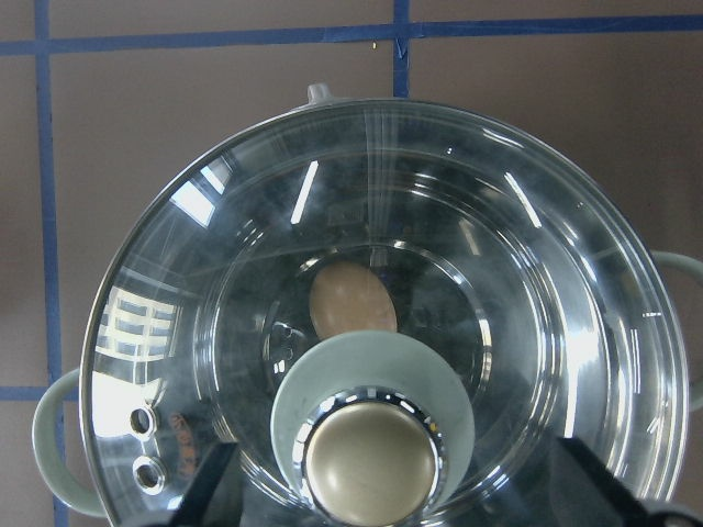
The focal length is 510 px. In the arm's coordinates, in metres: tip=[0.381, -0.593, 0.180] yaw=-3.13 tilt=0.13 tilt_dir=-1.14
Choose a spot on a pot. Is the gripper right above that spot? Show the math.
Pot: at (391, 280)
Spot straight below the gripper: (392, 450)
Offset right in the image ≈ 0.003 m
Offset up in the image ≈ 0.052 m
Image right, in the arm's axes = (cos(yaw), sin(yaw)) = (cos(-3.13), sin(-3.13)) = (-1.000, -0.012)
Image up, in the arm's axes = (-sin(yaw), cos(yaw)) = (0.012, -1.000)
Move = offset right · image right + offset up · image up = 0.003 · (-1.000, -0.012) + 0.052 · (0.012, -1.000) = (-0.002, -0.052) m
New position = tip + move = (0.381, -0.593) + (-0.002, -0.052) = (0.379, -0.645) m
Distance to move = √((-0.002)² + (-0.052)²) = 0.052 m
Lined up (within 0.02 m)? 0.052 ≥ 0.02, so no
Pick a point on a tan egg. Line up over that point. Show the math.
Tan egg: at (349, 301)
Spot straight below the gripper: (392, 450)
Offset right in the image ≈ -0.020 m
Offset up in the image ≈ 0.041 m
Image right, in the arm's axes = (cos(yaw), sin(yaw)) = (cos(-3.13), sin(-3.13)) = (-1.000, -0.012)
Image up, in the arm's axes = (-sin(yaw), cos(yaw)) = (0.012, -1.000)
Move = offset right · image right + offset up · image up = -0.020 · (-1.000, -0.012) + 0.041 · (0.012, -1.000) = (0.020, -0.041) m
New position = tip + move = (0.381, -0.593) + (0.020, -0.041) = (0.401, -0.634) m
Distance to move = √(0.020² + (-0.041)²) = 0.046 m
Already lined up (within 0.02 m)? 0.046 ≥ 0.02, so no
